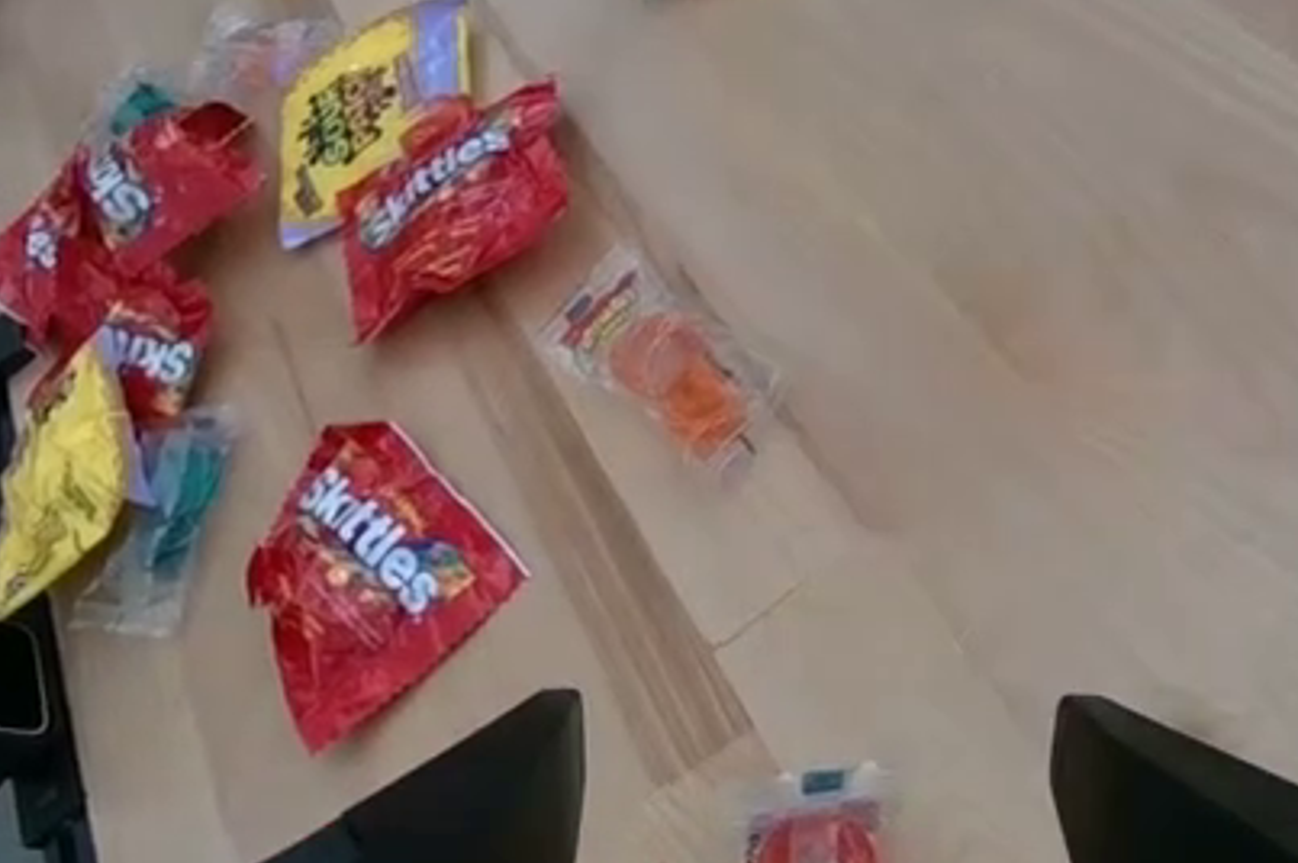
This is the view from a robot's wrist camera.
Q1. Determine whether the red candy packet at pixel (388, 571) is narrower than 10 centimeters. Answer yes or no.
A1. Yes

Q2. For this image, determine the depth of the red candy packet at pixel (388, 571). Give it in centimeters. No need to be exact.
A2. 27 centimeters

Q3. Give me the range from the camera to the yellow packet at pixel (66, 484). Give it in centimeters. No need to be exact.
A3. 32 centimeters

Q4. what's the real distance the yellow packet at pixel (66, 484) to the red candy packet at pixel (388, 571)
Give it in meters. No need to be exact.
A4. 0.12 meters

